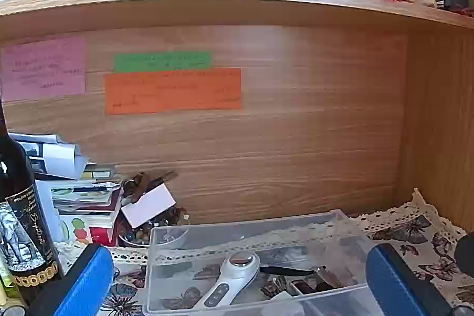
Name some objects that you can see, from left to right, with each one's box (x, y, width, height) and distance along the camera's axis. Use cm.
1. orange sticky note: [104, 67, 138, 47], 48.2 cm
2. green sticky note: [113, 50, 99, 23], 45.3 cm

